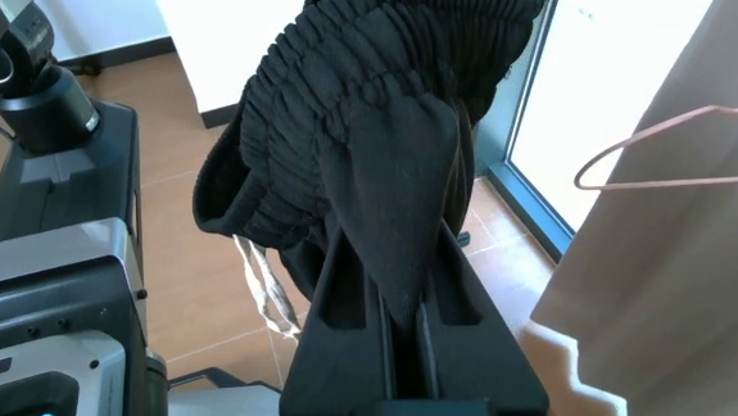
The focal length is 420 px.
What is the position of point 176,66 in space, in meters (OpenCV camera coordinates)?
(-1.052, -0.773, 2.225)

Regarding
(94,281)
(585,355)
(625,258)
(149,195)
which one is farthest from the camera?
(149,195)

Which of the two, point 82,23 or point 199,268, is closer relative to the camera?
point 199,268

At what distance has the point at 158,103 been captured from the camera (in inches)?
79.01

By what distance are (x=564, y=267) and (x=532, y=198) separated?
19.80 inches

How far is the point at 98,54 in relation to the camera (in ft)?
7.100

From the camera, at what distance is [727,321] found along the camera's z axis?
27.65 inches

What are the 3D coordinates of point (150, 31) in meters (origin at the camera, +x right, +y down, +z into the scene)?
(-1.180, -0.953, 2.195)

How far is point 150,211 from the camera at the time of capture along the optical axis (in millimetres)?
1555

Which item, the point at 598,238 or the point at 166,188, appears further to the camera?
the point at 166,188

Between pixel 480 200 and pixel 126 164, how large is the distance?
4.230 feet

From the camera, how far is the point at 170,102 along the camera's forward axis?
2014mm

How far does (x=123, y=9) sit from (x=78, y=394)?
2356 mm

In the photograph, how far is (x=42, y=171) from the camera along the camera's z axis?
448mm

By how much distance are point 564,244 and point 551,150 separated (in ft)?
1.012

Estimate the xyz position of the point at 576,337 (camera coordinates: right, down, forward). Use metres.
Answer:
(0.552, 0.344, 1.107)

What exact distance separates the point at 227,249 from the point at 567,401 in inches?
44.95

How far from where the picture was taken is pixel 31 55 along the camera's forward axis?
1.331ft

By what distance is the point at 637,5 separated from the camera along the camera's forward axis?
3.017ft

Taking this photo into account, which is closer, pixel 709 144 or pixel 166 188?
pixel 709 144

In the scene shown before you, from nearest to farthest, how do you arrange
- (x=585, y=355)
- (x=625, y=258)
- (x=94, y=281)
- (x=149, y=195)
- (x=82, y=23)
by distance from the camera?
(x=94, y=281)
(x=625, y=258)
(x=585, y=355)
(x=149, y=195)
(x=82, y=23)

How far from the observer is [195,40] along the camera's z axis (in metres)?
1.696

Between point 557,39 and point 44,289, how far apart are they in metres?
1.291
